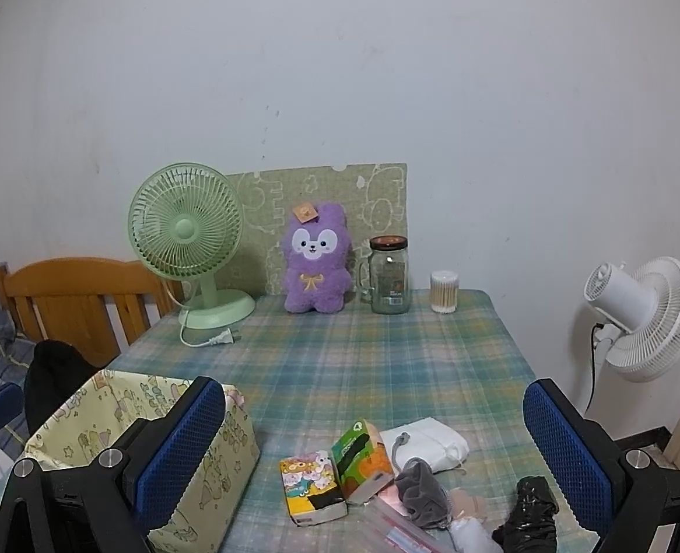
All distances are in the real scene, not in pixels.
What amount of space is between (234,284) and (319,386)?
43.8 cm

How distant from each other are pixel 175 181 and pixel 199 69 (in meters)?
0.327

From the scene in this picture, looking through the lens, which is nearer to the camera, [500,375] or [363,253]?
[500,375]

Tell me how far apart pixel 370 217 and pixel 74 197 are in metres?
0.836

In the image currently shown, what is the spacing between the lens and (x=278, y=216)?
0.773 metres

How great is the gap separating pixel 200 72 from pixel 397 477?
83.8 centimetres

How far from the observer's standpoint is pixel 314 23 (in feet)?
2.040

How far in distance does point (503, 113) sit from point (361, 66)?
31.1 centimetres

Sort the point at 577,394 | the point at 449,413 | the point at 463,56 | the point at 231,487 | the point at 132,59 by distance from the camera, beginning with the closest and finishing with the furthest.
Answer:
the point at 231,487 < the point at 449,413 < the point at 463,56 < the point at 132,59 < the point at 577,394

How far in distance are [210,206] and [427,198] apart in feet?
1.418

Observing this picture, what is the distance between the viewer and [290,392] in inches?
18.60

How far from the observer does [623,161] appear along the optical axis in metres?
0.626

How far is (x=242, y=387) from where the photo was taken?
48.7 cm

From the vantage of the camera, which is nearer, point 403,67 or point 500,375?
point 500,375

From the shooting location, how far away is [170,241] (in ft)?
1.893

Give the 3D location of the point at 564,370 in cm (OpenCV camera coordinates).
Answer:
(60.4, 25.7, 81.4)

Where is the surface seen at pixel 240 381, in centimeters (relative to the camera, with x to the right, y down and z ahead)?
(-14.9, 15.4, 50.4)

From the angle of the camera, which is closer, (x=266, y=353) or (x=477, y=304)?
(x=266, y=353)

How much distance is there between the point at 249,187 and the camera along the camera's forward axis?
2.485 feet

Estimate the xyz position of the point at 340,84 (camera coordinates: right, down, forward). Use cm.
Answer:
(-0.5, -39.3, 66.5)

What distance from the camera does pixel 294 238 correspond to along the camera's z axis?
0.714 m

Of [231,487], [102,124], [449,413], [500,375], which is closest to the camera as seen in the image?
[231,487]

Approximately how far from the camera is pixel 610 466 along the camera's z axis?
5.5 cm
